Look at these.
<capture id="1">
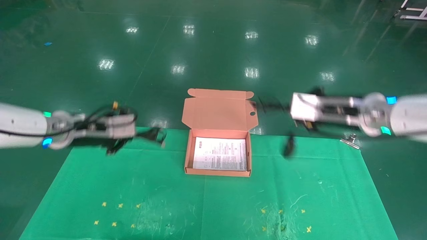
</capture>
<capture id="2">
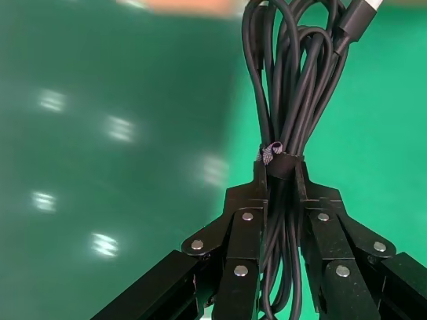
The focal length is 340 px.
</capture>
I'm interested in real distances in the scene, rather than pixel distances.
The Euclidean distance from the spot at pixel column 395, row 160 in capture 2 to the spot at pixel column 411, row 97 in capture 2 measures 6 cm.
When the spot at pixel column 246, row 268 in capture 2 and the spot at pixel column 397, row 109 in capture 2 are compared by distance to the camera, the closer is the spot at pixel column 246, row 268 in capture 2.
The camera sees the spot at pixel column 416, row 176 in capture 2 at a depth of 32 cm.
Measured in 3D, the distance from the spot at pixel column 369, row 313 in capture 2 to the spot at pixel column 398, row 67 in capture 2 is 31 cm.
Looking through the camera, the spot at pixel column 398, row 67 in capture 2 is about 32 cm away.
